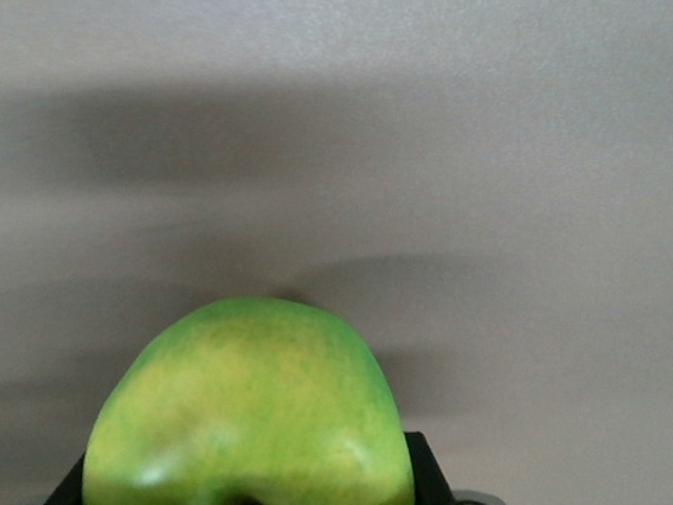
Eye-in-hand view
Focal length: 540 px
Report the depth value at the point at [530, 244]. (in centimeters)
18.0 cm

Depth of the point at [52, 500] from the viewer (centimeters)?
11.3 cm

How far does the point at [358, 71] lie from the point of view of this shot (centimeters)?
15.8 cm

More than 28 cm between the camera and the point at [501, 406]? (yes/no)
No

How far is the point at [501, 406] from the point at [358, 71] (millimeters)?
129 mm

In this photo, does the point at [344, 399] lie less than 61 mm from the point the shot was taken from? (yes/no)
No

